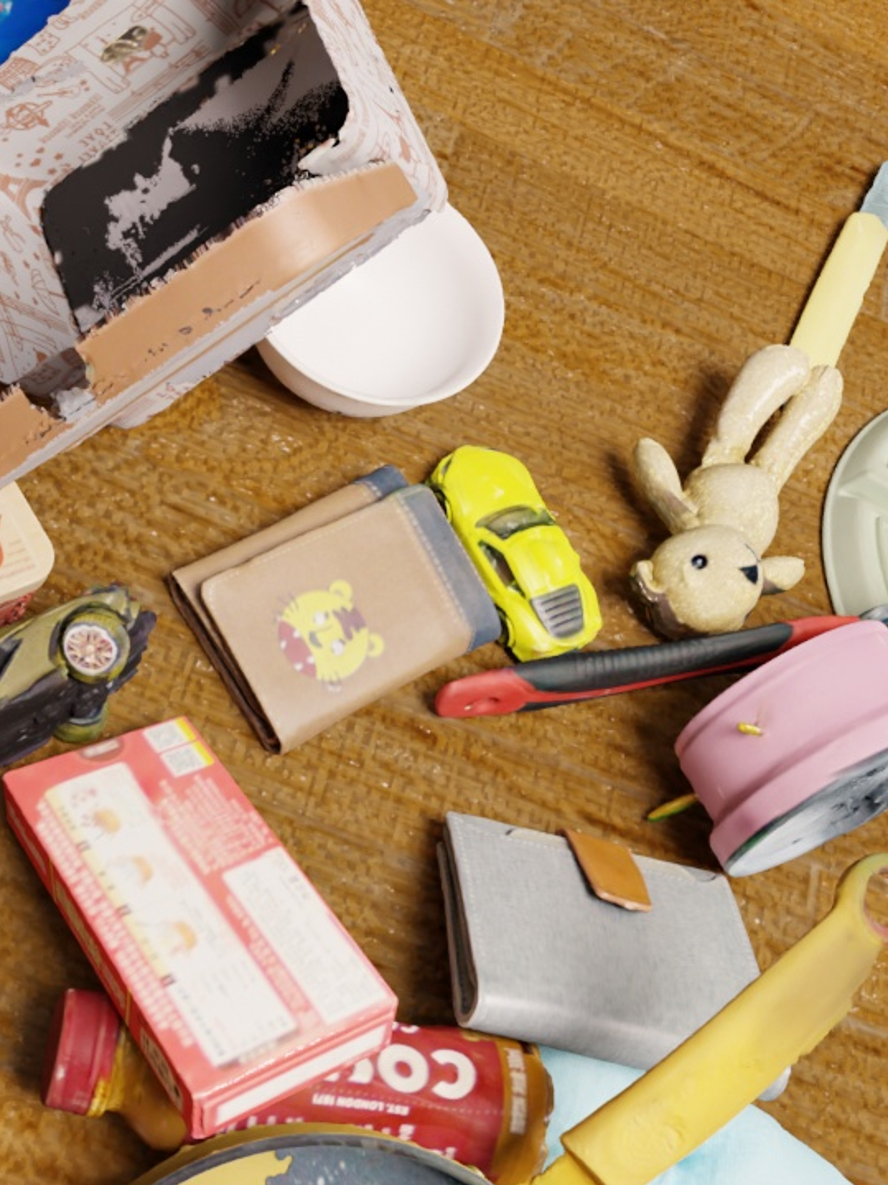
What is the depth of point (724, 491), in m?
0.657
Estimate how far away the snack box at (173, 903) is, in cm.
52.1
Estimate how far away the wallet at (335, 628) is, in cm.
62.4
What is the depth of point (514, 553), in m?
0.645
